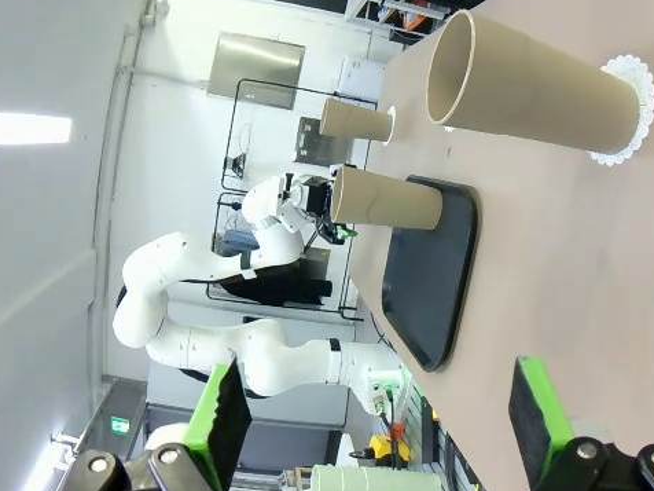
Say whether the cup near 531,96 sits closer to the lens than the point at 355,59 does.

Yep

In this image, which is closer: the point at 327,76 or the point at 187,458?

point at 187,458

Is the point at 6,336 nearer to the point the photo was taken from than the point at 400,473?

Nope

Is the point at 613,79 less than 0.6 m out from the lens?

Yep

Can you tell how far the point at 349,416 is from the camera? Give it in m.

4.77

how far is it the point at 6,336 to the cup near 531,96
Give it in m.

3.34

